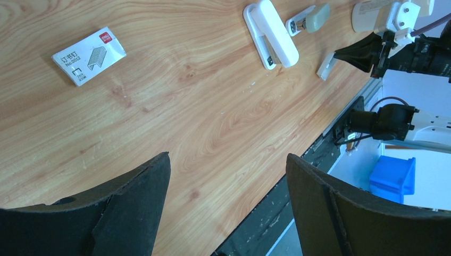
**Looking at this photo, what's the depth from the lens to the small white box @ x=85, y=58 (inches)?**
Around 8.0 in

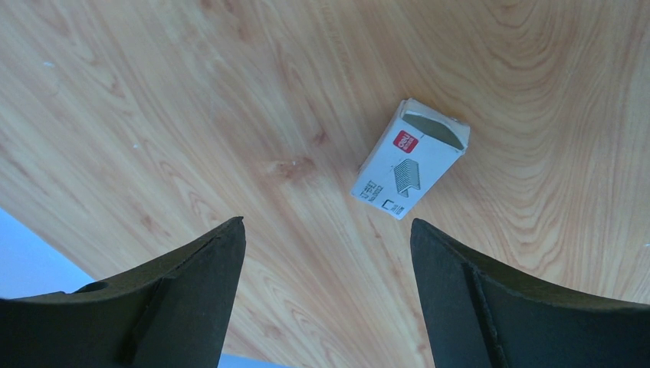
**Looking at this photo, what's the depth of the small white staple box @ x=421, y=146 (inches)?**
Around 5.3 in

